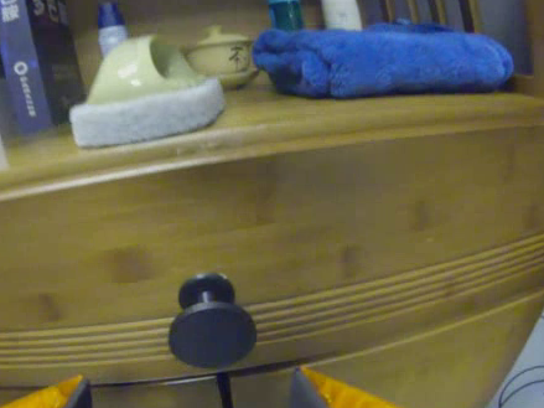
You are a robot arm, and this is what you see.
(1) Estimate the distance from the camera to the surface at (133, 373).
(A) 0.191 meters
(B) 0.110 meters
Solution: A
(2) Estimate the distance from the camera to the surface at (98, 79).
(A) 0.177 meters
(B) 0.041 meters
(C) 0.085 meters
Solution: A
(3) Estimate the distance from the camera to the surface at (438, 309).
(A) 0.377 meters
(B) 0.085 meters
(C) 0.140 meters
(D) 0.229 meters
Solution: D
